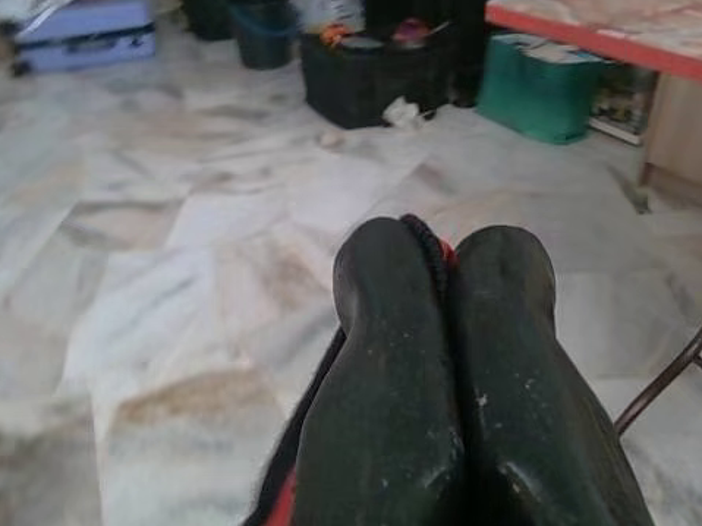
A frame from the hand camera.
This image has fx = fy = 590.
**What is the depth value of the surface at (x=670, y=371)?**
around 82.8cm

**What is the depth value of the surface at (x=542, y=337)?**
around 6.8cm

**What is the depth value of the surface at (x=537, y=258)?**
around 9.2cm

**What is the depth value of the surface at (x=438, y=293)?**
around 7.9cm

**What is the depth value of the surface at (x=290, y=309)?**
around 110.4cm

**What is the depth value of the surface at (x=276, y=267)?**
around 120.2cm

